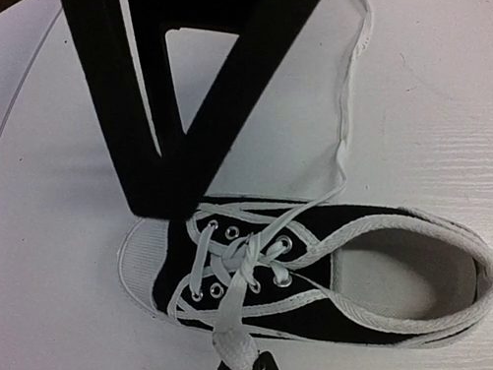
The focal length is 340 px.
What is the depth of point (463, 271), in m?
0.151
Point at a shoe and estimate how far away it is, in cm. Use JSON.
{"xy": [359, 275], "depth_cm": 17.5}
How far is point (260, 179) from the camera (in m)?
0.252
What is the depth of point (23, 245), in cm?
32.1
